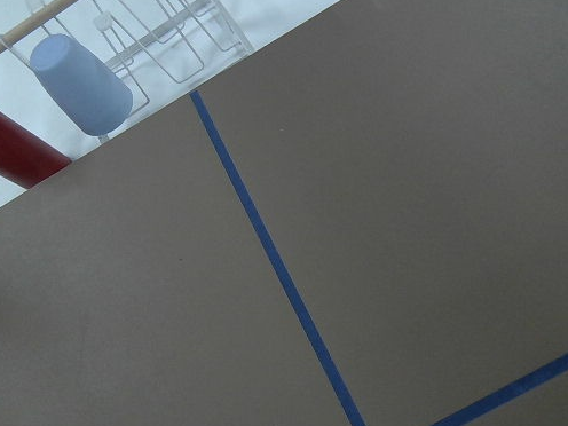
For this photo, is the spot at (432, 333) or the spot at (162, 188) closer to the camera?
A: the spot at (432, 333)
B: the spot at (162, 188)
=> A
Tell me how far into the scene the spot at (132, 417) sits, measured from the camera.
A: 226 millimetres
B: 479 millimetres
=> B
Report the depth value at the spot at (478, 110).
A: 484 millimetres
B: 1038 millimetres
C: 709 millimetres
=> A
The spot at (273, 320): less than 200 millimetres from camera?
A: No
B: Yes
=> A
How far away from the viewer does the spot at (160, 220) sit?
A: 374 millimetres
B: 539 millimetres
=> B
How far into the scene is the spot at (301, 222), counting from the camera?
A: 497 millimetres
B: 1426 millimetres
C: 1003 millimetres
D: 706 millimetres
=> A
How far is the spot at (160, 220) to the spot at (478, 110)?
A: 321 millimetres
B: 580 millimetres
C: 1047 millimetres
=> A
